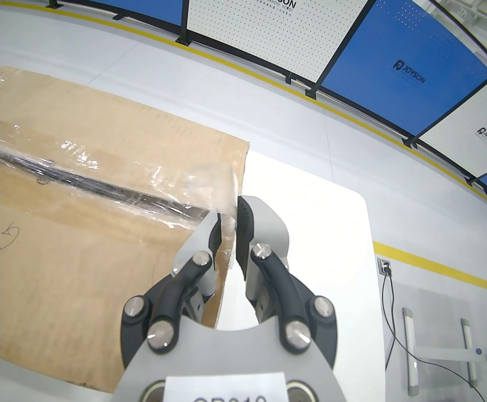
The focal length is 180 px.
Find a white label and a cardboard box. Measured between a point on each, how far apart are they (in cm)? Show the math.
White label: at (249, 387), depth ≈ 4.7 cm
Cardboard box: at (75, 254), depth ≈ 12.0 cm
Gap across the image ≈ 11.3 cm
Depth gap = 12.0 - 4.7 = 7.3 cm
Total distance = sqrt(gap across the image^2 + depth gap^2) = sqrt(11.3^2 + 7.3^2) = 13.5 cm
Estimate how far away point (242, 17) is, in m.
1.590
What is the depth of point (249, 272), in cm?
8.4
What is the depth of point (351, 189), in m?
1.515
